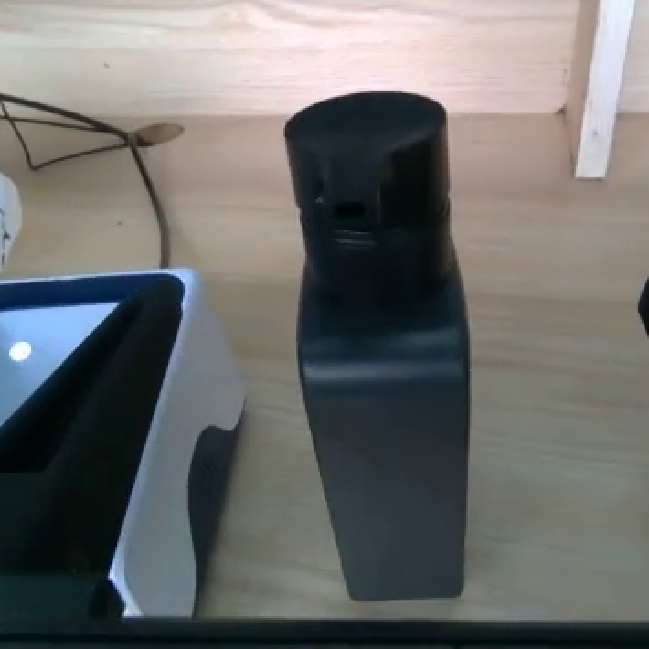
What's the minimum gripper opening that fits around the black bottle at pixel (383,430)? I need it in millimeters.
About 34 mm
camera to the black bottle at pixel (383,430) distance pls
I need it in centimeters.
About 13 cm
